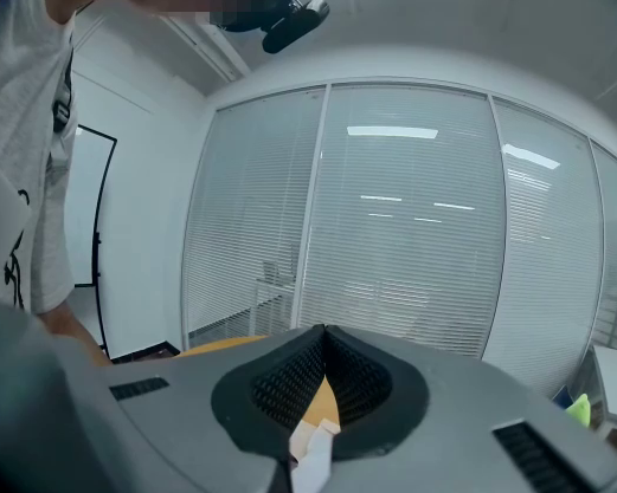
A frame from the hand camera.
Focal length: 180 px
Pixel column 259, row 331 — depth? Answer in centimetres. Around 115.8 centimetres.
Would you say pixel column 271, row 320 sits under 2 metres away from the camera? Yes
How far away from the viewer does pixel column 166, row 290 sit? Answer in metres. Close to 1.501 metres.
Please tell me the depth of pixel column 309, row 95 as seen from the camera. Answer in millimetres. Maybe 1087 millimetres.
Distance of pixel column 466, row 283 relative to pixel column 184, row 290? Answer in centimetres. About 208.3 centimetres, straight-line.
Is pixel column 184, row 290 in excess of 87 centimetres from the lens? Yes
